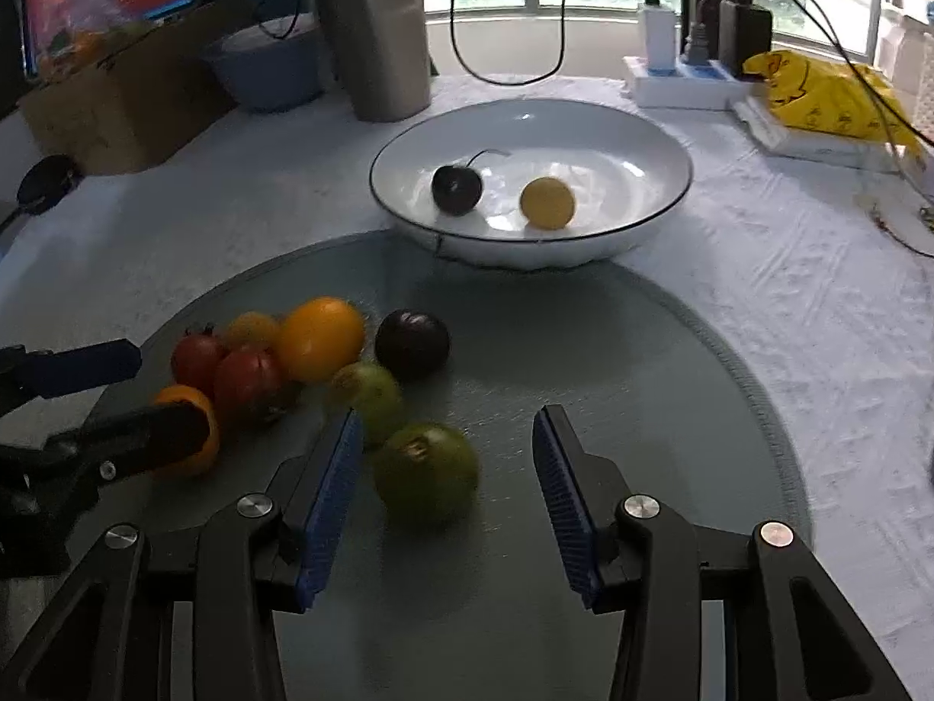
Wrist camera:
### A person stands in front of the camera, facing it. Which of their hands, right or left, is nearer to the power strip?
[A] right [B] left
B

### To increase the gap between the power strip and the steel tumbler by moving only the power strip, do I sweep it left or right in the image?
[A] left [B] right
B

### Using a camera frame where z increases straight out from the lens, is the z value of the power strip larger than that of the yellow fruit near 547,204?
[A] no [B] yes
B

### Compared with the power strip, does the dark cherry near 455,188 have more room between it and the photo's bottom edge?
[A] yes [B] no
B

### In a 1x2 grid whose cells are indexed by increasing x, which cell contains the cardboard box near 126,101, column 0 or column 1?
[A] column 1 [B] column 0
B

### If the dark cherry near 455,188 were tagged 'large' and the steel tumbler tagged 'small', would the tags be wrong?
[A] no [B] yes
B

